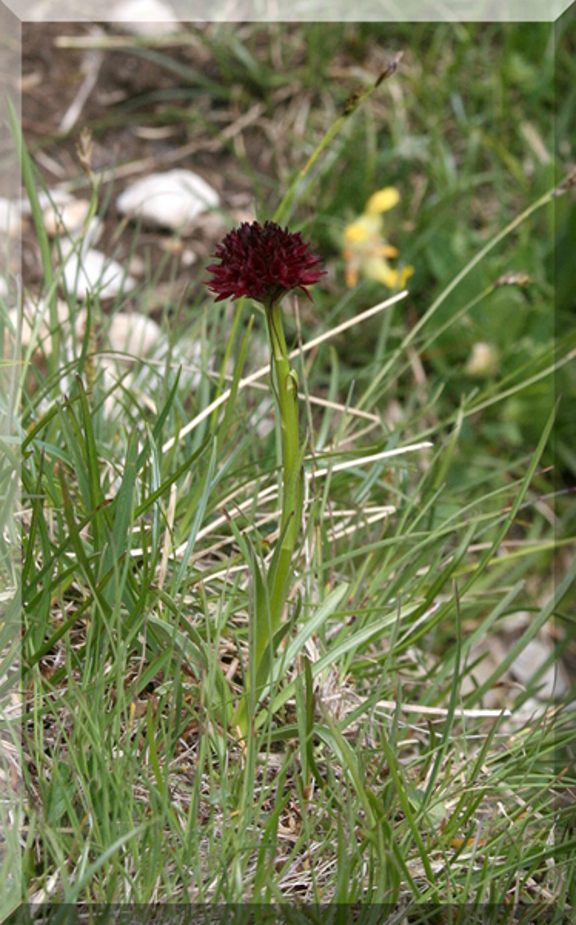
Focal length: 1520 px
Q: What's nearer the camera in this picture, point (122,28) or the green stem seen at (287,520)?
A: The green stem seen at (287,520)
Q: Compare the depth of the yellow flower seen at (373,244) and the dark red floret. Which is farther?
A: The yellow flower
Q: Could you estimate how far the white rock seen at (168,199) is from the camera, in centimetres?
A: 59.2 centimeters
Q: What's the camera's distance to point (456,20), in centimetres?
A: 62.0 centimeters
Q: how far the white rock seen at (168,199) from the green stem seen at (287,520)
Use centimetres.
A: 28.5 centimeters
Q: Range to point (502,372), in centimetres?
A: 57.0 centimeters
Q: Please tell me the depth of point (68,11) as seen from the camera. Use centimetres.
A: 63.8 centimeters
